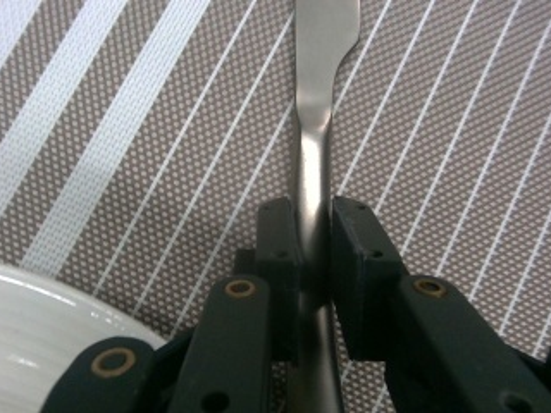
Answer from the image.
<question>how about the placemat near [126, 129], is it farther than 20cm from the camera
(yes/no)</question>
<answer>No.</answer>
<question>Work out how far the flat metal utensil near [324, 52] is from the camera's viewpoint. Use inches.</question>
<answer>Approx. 3.9in.</answer>
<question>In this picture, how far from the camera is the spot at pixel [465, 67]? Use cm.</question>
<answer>Approx. 12.1cm.</answer>
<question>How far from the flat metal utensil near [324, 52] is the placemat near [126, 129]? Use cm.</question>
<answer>Approx. 6.1cm.</answer>
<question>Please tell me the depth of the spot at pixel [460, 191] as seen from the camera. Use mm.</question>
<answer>Approx. 118mm.</answer>
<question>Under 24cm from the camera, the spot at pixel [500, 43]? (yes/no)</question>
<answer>Yes.</answer>
